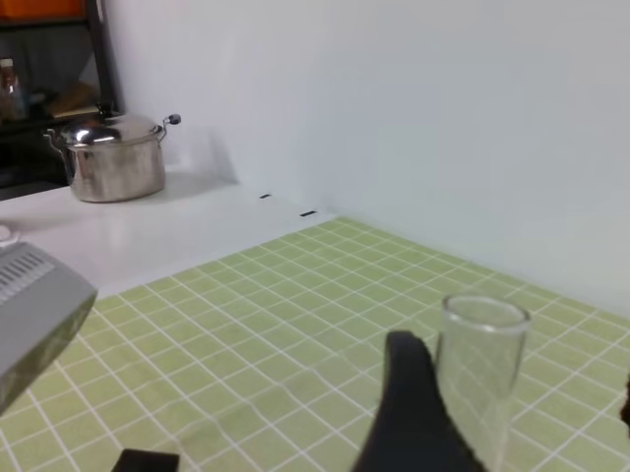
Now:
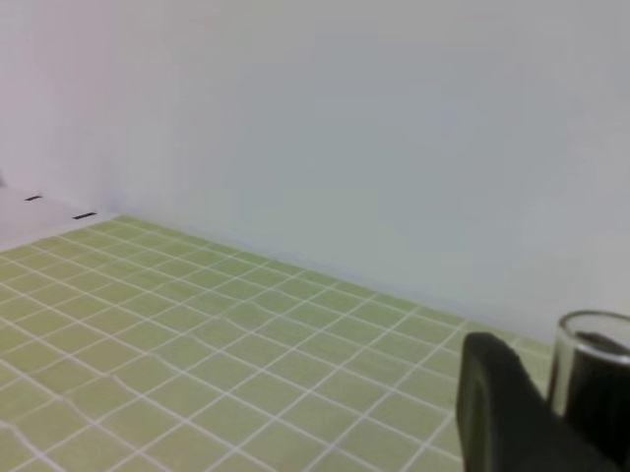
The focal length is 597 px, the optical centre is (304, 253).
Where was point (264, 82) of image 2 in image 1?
[474, 123]
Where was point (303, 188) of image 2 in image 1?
[501, 207]
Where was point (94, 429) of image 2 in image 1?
[365, 376]
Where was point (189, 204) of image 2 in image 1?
[398, 211]
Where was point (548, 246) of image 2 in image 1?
out of view
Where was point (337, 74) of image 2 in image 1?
[539, 122]
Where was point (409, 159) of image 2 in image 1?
[597, 193]
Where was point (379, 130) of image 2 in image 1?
[573, 168]
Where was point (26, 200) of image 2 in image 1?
[260, 197]
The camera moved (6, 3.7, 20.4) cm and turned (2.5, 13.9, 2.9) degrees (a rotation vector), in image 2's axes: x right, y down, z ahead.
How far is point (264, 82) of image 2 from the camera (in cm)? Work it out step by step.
Same point in image 1: (474, 123)
Lens distortion: small
Corrected for the turn = (474, 123) rotated by (-2.5, -13.9, -2.9) degrees = (318, 150)
Shift in y = 150 - 82 = 68 px
Pixels from centre = 150 - 253 = -103 px
Depth = (focal length × move down - pixels from centre × move ahead) / shift = (597 × 3.7 - (-103) × 20.4) / 68 = (2208.9 - (-2101.2)) / 68 = 4310.1 / 68 = 63.4 cm
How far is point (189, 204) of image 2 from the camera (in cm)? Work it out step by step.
Same point in image 1: (398, 211)
Lens distortion: small
Corrected for the turn = (398, 211) rotated by (-2.5, -13.9, -2.9) degrees = (251, 236)
Shift in x = 251 - 189 = 62 px
Pixels from centre = 251 - 304 = -53 px
Depth = (focal length × move right - pixels from centre × move ahead) / shift = (597 × 6 - (-53) × 20.4) / 62 = (3582 - (-1081.2)) / 62 = 4663.2 / 62 = 75.2 cm
